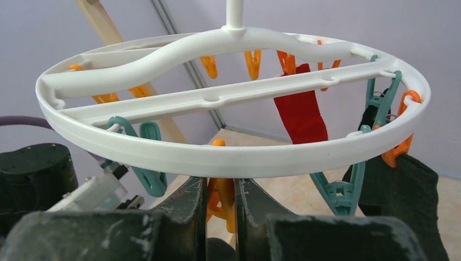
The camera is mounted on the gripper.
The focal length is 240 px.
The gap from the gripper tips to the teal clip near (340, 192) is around 8.0 cm.
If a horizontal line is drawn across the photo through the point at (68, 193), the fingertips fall above it.
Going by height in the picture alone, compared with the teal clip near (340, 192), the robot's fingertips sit higher.
